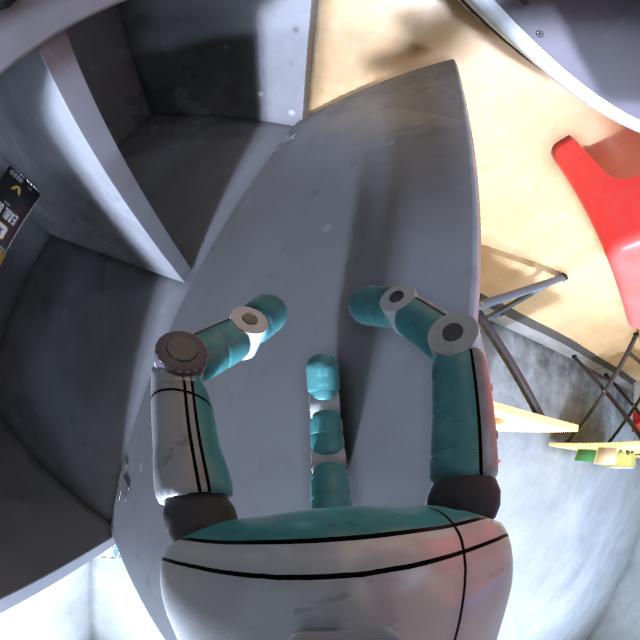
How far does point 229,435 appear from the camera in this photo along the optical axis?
0.558 ft

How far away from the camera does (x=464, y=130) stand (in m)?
0.17

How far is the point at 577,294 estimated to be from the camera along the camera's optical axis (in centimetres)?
68.1

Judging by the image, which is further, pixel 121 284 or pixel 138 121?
pixel 138 121

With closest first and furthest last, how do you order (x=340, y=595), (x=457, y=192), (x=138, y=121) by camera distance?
(x=340, y=595) < (x=457, y=192) < (x=138, y=121)

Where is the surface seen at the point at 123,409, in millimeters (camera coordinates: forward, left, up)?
(304, 275, -125)

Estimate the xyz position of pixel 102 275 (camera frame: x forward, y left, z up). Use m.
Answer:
(0.360, 0.366, 0.075)

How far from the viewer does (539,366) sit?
1049 millimetres

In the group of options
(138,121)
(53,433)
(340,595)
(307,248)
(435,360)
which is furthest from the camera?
(138,121)

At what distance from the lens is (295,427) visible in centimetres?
14.2

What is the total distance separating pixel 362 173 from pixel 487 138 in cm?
44.8

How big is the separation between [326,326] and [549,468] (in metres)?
1.54

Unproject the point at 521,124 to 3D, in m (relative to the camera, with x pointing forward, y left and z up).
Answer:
(0.346, -0.403, 0.391)

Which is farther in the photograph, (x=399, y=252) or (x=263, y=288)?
(x=263, y=288)

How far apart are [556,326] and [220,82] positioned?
1457 millimetres

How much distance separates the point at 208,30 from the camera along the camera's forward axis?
0.28 m

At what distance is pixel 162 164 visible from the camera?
44.3 centimetres

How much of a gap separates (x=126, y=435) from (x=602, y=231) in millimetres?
787

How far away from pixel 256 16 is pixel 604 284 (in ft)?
3.89

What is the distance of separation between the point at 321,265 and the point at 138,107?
735mm

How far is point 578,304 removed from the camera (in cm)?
71.9

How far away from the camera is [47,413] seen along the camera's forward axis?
27.8 cm

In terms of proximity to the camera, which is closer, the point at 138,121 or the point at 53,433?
the point at 53,433
